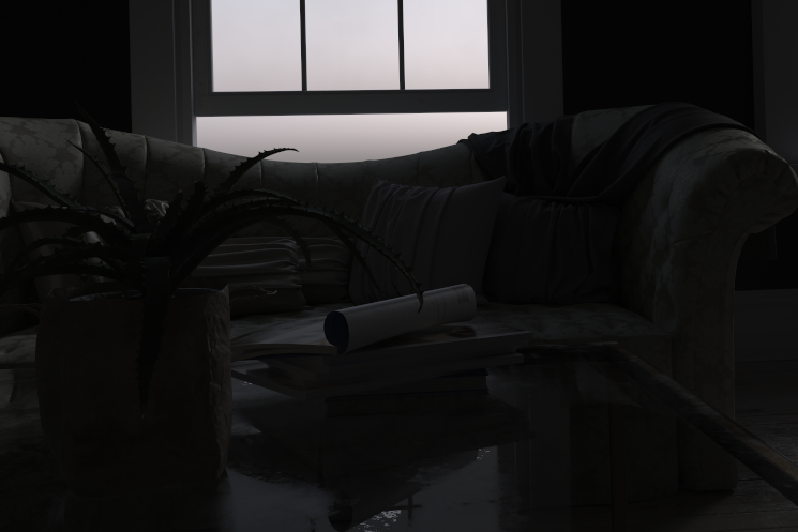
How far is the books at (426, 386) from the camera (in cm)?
141.6
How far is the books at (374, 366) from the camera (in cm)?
141.3
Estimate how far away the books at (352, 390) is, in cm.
140.2
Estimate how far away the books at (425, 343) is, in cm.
140.8
